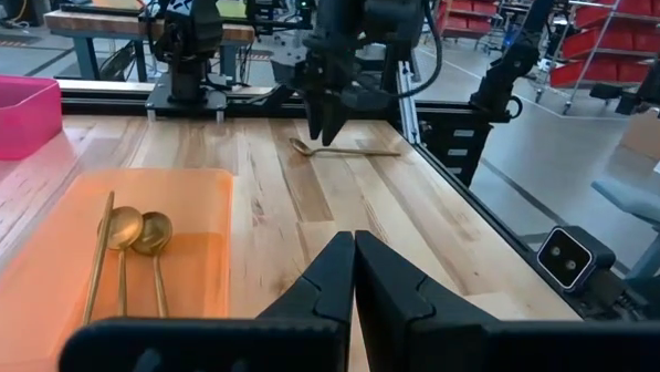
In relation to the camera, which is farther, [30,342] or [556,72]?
[556,72]

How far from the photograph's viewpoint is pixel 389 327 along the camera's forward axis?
6.9 cm

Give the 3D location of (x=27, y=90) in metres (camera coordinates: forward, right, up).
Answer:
(0.483, -0.419, 0.132)

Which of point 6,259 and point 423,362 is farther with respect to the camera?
point 6,259

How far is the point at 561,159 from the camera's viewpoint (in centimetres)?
277.6

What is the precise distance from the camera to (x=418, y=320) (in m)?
0.058

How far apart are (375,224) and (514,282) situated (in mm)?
146

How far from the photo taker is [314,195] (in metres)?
0.433

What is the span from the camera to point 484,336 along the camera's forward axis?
1.51 inches

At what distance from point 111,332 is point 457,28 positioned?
5649 mm

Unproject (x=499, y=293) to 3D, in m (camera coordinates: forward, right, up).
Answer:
(0.324, 0.153, -0.097)

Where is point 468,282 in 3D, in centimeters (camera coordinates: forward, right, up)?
(33.3, 12.8, -9.0)

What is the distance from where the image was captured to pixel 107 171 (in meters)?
0.306

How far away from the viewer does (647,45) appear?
11.874ft

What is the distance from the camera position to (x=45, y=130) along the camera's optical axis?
1.526 feet

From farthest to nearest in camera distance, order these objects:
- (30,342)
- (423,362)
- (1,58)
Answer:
(1,58) > (30,342) > (423,362)

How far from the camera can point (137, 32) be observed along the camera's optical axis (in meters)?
1.472

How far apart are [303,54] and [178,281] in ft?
0.924

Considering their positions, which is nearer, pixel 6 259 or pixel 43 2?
pixel 6 259

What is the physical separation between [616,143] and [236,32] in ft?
11.396

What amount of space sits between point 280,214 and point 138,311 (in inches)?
6.60

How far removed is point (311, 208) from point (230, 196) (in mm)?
118

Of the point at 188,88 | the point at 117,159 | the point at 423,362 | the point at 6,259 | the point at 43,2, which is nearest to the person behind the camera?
the point at 423,362
